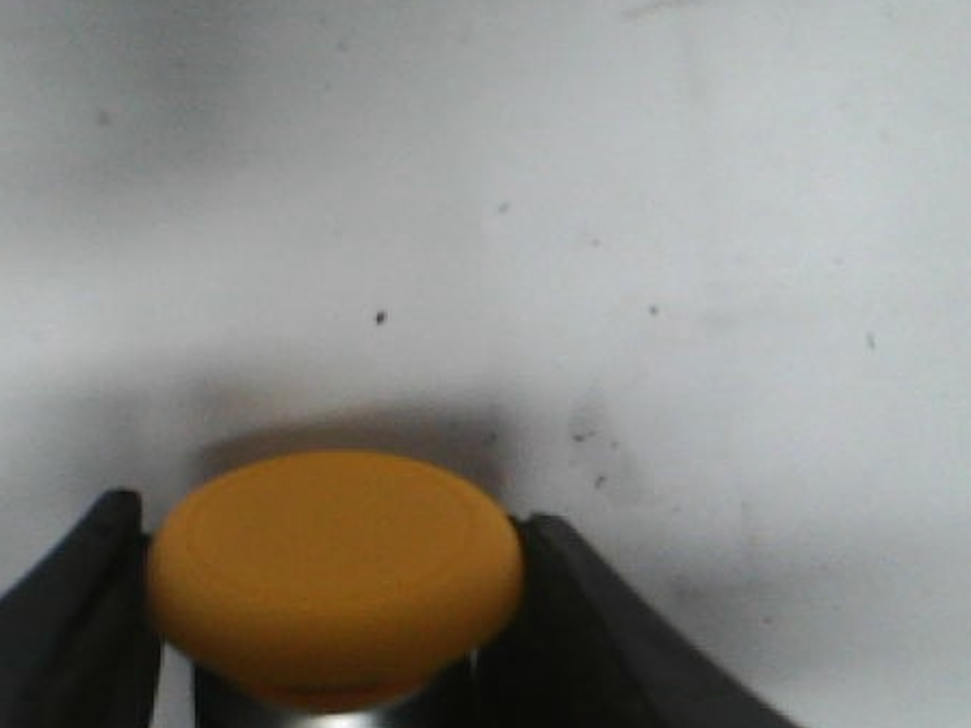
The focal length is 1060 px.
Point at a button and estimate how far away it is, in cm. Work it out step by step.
Position in the image: (321, 579)
Opposite edges: (148, 580), (521, 580)
Size in the image = 521 - 148 = 373 px
Physical size: about 3.7 cm
Distance = focal length * physical size / size in the image = 1060 * 3.7 / 373 = 10.5 cm
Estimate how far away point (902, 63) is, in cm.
12.9
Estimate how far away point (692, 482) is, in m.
0.138
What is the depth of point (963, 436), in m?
0.142
